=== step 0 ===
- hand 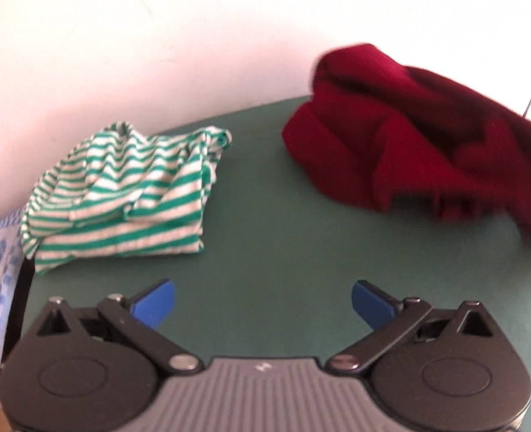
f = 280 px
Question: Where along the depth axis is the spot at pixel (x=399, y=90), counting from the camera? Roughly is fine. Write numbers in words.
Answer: Twenty-seven centimetres.

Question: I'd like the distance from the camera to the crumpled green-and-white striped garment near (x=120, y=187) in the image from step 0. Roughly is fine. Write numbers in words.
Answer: Twenty-six centimetres.

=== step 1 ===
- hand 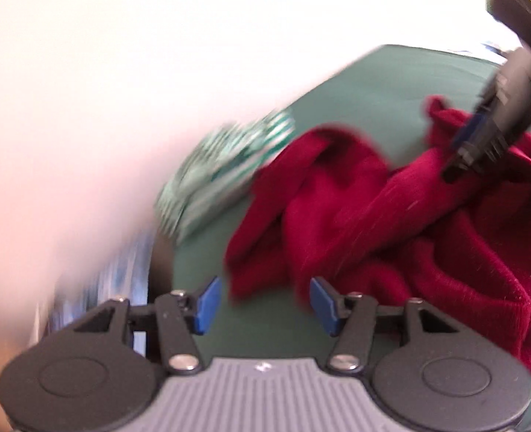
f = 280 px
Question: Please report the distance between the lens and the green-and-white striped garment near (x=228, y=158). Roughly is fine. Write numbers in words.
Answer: Forty-seven centimetres.

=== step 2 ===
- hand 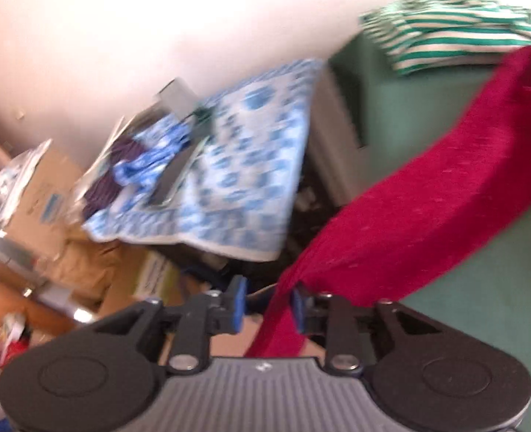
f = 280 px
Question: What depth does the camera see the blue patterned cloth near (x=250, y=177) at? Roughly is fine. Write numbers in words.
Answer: Thirty-nine centimetres.

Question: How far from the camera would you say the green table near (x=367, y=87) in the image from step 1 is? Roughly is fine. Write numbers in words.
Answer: Fifty-three centimetres.

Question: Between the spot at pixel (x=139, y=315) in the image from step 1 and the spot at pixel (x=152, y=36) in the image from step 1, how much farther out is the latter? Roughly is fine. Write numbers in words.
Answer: Forty-two centimetres.

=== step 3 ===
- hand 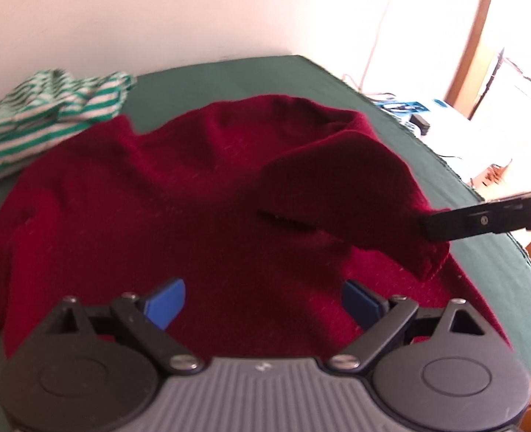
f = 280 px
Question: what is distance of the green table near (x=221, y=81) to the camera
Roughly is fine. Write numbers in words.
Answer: Forty-eight centimetres.

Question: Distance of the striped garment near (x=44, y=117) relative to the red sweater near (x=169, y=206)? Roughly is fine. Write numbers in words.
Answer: Twenty-three centimetres.

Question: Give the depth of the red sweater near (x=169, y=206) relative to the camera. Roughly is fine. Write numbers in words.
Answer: Twenty-seven centimetres.

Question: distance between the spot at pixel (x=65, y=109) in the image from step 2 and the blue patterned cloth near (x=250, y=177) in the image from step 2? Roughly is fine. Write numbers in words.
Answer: Ninety-two centimetres.

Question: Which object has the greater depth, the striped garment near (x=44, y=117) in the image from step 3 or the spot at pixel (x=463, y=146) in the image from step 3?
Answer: The spot at pixel (x=463, y=146) in the image from step 3.

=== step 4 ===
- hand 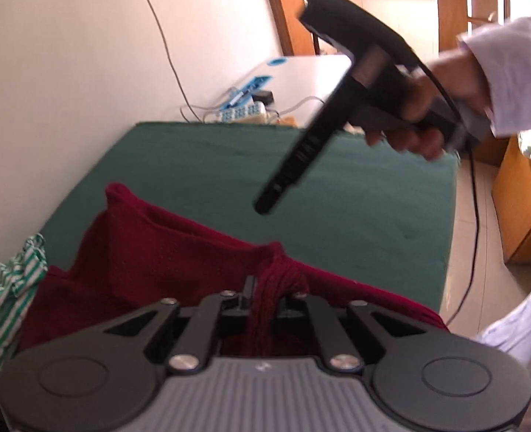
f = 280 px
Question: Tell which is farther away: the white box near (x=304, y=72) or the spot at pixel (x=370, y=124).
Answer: The white box near (x=304, y=72).

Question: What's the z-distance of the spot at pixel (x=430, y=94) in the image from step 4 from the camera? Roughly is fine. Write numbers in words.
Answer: Fifteen centimetres.

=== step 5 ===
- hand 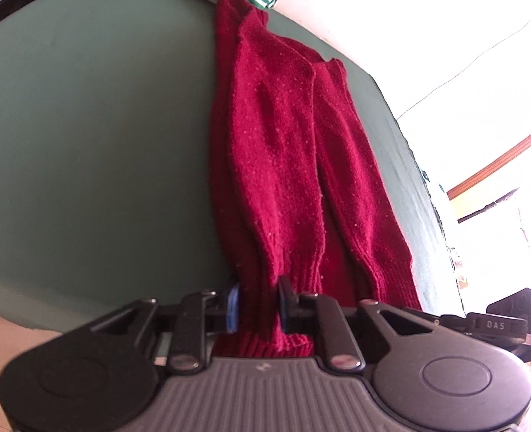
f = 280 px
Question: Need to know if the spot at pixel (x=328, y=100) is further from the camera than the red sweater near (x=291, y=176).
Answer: Yes.

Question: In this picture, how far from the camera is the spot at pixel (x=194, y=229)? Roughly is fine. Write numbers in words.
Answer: Nineteen centimetres.

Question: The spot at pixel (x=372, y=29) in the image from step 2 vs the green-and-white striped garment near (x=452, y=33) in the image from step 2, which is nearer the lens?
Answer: The green-and-white striped garment near (x=452, y=33) in the image from step 2.

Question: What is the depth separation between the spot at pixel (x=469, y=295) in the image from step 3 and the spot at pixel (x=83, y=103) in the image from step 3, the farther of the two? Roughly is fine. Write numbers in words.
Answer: Seven centimetres.

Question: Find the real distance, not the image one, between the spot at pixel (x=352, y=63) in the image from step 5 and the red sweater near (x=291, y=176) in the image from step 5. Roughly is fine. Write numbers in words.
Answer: Seventy-two centimetres.

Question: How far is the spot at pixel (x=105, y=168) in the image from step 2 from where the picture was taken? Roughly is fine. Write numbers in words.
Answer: Fifty-seven centimetres.

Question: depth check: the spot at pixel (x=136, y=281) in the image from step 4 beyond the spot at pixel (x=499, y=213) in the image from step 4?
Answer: No.

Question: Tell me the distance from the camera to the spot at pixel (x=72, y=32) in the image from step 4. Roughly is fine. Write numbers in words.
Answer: Forty-six centimetres.

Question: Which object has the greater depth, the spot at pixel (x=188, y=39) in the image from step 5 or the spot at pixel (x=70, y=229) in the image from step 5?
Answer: The spot at pixel (x=188, y=39) in the image from step 5.

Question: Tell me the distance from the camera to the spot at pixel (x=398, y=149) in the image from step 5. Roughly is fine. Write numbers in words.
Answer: Fifty-five centimetres.

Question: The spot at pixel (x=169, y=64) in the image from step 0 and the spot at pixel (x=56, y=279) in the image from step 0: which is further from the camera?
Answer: The spot at pixel (x=169, y=64) in the image from step 0.

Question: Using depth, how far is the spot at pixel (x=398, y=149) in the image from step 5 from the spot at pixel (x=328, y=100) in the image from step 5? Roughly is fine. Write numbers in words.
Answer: Twenty-seven centimetres.

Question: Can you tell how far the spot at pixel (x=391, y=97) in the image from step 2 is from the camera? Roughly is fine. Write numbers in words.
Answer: Thirty-three centimetres.

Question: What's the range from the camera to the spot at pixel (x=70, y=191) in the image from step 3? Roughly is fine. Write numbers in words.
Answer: Twenty-six centimetres.

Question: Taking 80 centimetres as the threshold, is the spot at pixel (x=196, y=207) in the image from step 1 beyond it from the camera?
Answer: No.

